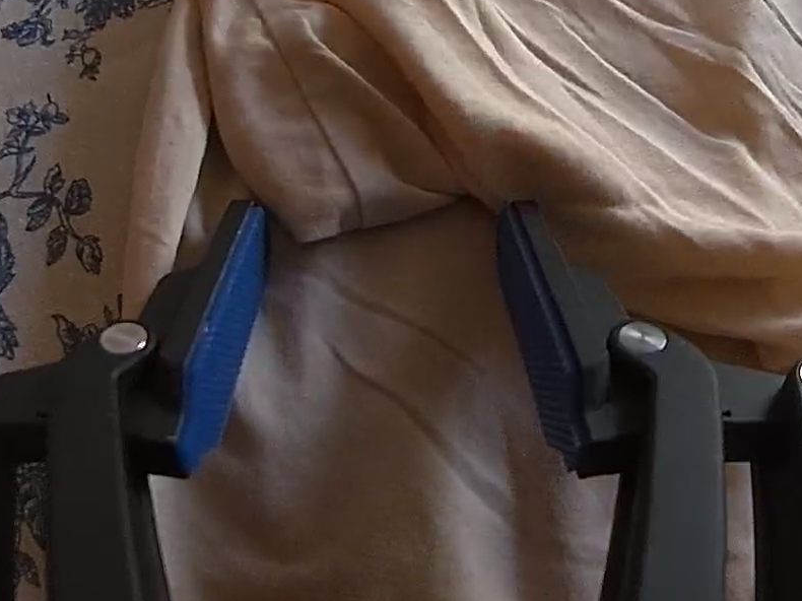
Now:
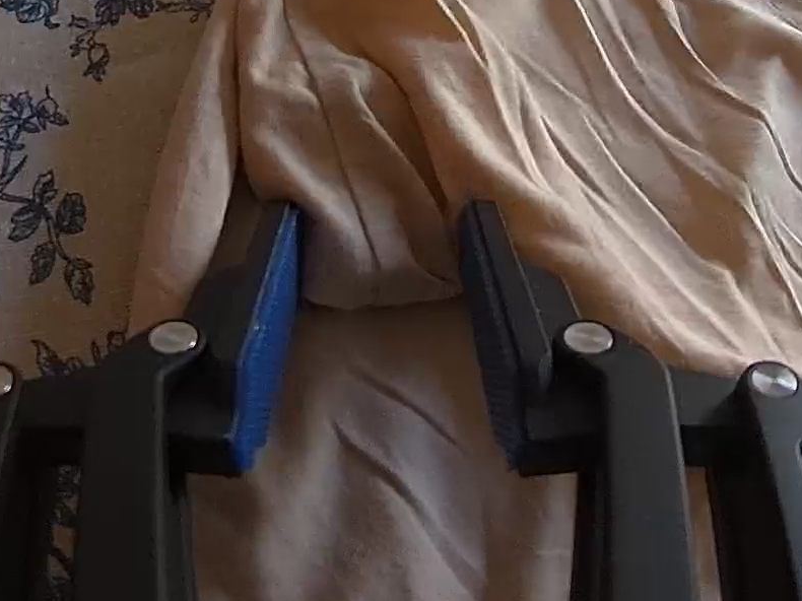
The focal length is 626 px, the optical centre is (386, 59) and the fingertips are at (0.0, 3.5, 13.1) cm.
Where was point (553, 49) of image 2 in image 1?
out of view
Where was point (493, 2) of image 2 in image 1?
out of view
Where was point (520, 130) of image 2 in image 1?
[485, 38]
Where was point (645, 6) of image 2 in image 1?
out of view
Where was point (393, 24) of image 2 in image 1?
out of view
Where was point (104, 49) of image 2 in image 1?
[95, 51]
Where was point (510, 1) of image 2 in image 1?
out of view
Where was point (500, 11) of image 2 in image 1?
out of view
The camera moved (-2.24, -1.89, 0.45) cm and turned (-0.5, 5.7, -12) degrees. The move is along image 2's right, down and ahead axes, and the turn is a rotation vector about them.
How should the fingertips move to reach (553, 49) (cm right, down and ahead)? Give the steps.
Match in image 1: out of view, so can't triangulate
Estimated depth ≈ 16.3 cm
Right of the camera ≈ 4.5 cm
Down from the camera ≈ -0.3 cm
From the fingertips = (right, down, depth) - fingertips = (4.5, -0.3, 16.3) - (0.0, 3.5, 13.1) = (4.5, -3.8, 3.2) cm
Between the fingers? no
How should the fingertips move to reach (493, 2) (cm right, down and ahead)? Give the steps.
Match in image 1: out of view, so can't triangulate
Estimated depth ≈ 16.1 cm
Right of the camera = (x - centre x) · depth / focal length = (493 - 386) · 16.1 / 626 = 2.8 cm
Down from the camera = (y - centre y) · depth / focal length = (2 - 59) · 16.1 / 626 = -1.5 cm
From the fingertips = (right, down, depth) - fingertips = (2.8, -1.5, 16.1) - (0.0, 3.5, 13.1) = (2.8, -5.0, 3.0) cm
Between the fingers? no
